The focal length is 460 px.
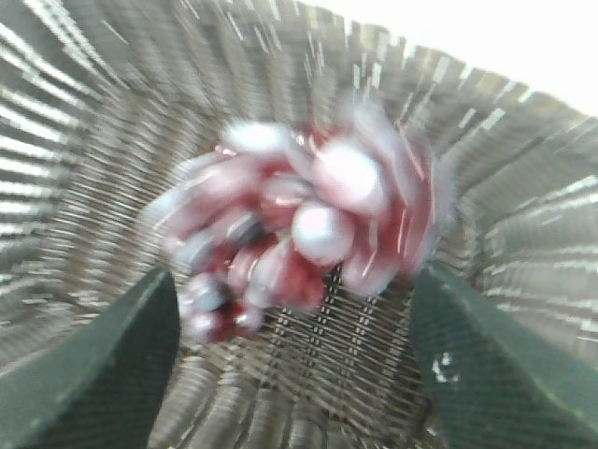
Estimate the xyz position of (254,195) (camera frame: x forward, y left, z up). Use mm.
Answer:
(213, 22, 5)

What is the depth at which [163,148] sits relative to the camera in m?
0.274

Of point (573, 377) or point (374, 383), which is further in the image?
point (374, 383)

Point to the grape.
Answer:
(299, 235)

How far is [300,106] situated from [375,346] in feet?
0.431

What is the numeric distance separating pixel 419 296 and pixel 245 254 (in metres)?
0.113

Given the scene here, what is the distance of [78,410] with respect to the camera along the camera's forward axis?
69 mm

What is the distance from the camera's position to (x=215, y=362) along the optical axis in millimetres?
253

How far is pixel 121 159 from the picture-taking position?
0.277 meters

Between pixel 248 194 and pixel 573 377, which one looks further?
pixel 248 194

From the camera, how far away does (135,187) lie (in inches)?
10.79

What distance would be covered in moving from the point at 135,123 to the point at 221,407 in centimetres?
17.0

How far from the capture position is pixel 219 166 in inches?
8.59

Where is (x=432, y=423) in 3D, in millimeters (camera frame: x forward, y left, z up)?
(223, -63, -104)

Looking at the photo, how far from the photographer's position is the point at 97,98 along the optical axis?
0.919 feet

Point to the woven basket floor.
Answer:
[523, 215]

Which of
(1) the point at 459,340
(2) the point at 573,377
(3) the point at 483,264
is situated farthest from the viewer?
(3) the point at 483,264

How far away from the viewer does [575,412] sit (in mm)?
60

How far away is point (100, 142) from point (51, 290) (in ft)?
0.304
